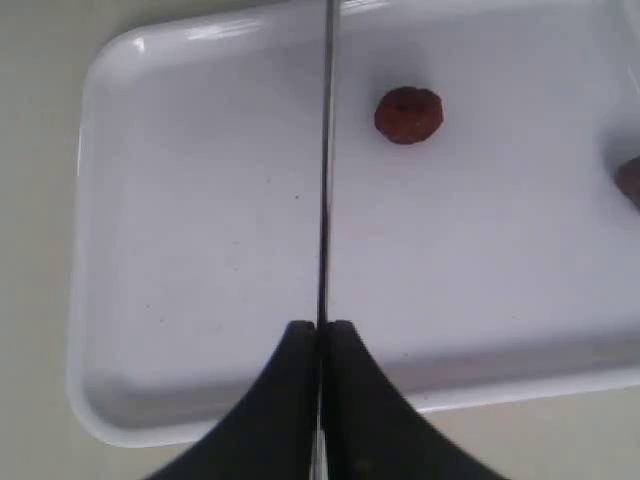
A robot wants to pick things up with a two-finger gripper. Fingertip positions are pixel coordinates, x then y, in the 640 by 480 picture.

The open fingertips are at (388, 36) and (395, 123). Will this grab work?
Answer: No

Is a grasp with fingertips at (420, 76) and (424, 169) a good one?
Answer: Yes

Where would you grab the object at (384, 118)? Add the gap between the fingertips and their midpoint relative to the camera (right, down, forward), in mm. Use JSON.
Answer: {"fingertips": [[405, 168], [407, 78]], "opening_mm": 44, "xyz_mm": [39, -43, 217]}

